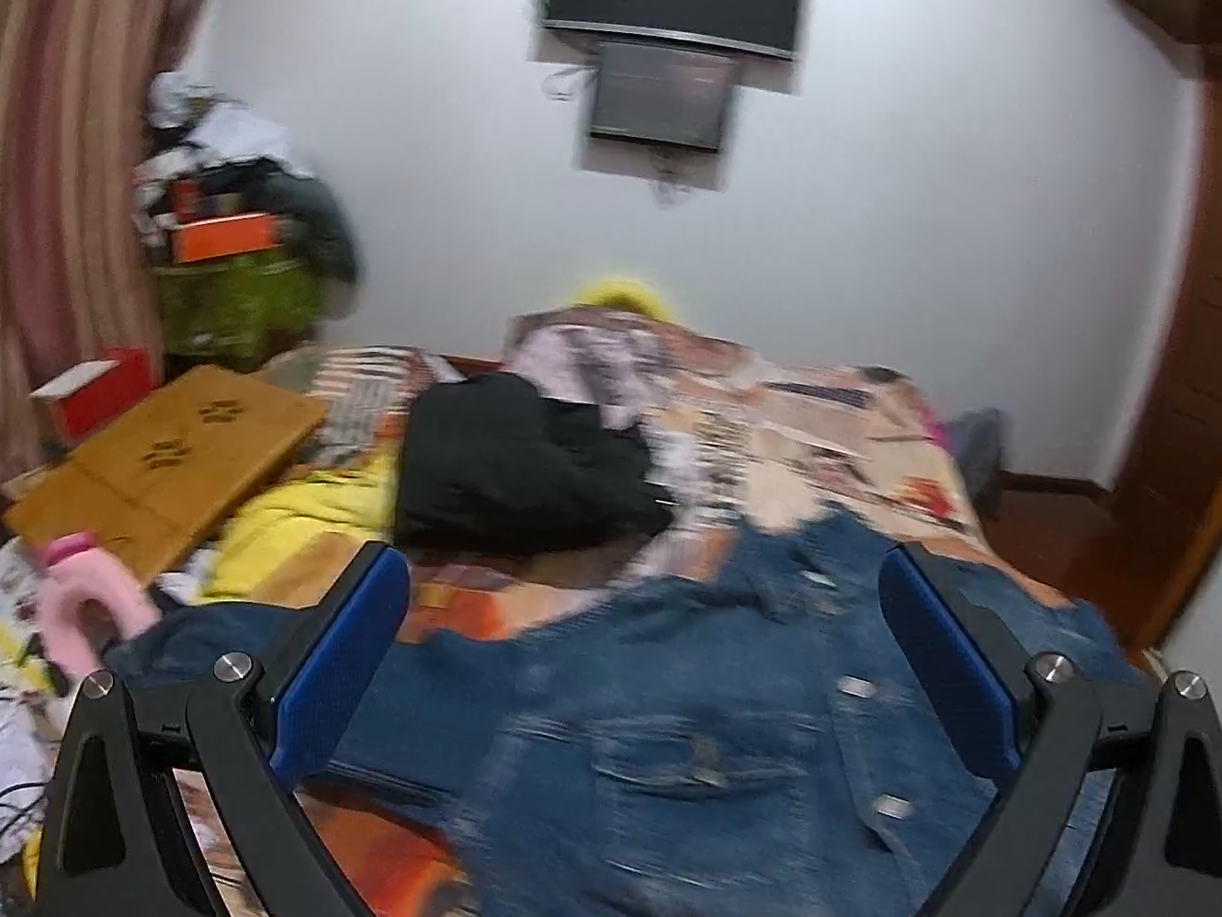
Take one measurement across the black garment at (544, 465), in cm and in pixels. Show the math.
Actual size: about 26.7 cm
Edges: (401, 456), (646, 473)
Apparent size = sqrt((646 - 401)^2 + (473 - 456)^2) = 246 px
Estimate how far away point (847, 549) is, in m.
0.47
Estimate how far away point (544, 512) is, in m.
0.51
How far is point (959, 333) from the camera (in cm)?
167.6
